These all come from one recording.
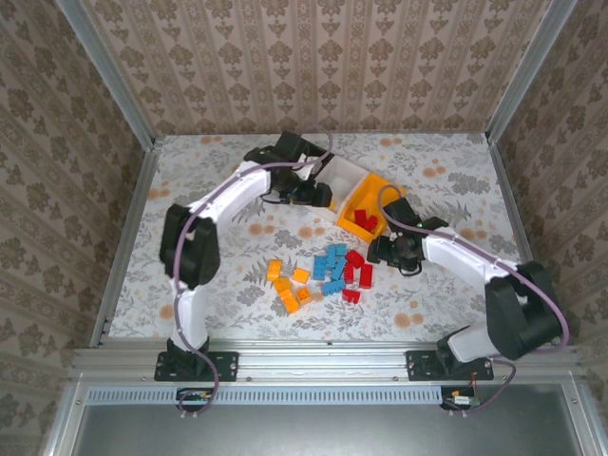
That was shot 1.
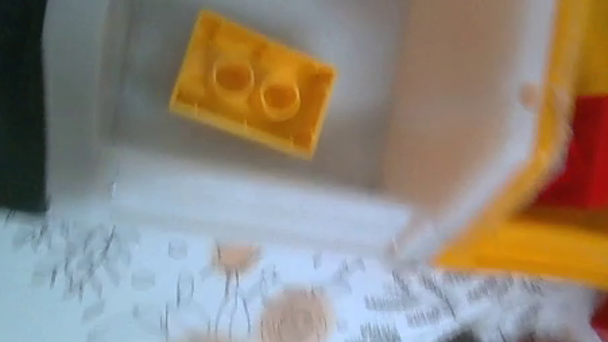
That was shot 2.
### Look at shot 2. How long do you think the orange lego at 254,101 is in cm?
4.8cm.

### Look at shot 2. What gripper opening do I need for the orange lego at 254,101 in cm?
3.3cm.

